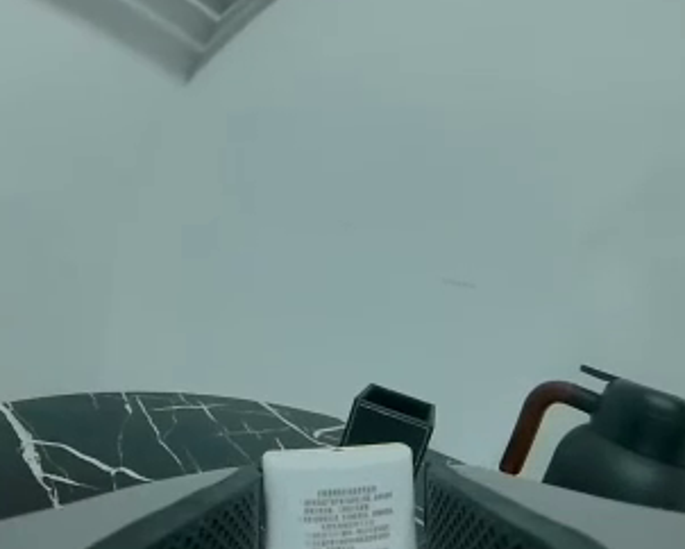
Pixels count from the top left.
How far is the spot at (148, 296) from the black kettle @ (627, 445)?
1.242 m
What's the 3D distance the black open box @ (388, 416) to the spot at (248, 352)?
0.549 m
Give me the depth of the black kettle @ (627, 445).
0.194 m
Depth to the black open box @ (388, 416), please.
0.328 m
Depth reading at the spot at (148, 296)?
1.075 m
